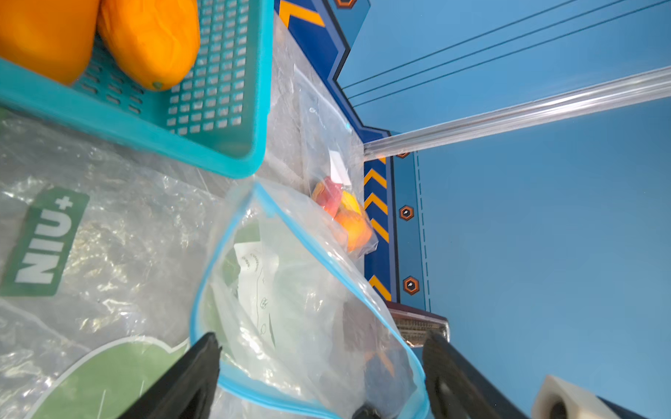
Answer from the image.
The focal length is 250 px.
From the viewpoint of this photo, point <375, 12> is 454 mm away.
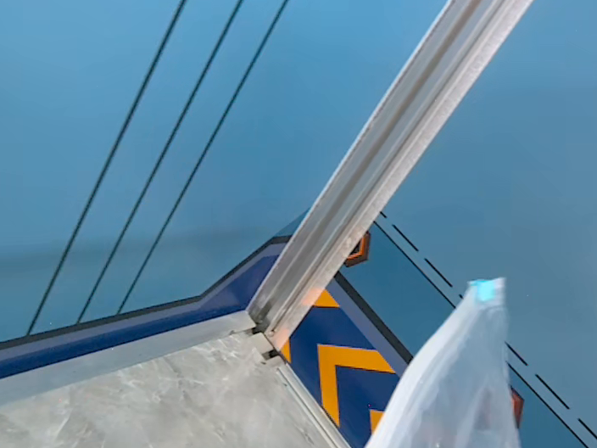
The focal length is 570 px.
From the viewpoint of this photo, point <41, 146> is 305 mm away.
